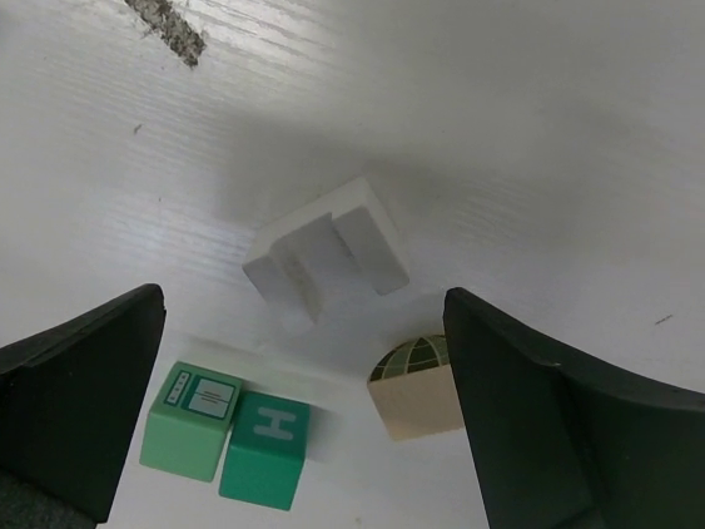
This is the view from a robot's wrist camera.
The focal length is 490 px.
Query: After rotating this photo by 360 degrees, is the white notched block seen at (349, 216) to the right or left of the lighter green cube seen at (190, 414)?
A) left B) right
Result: B) right
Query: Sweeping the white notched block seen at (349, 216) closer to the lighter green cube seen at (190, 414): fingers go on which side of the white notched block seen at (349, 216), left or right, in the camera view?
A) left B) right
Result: B) right
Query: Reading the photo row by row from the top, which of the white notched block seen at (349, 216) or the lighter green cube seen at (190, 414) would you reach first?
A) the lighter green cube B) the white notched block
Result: B) the white notched block
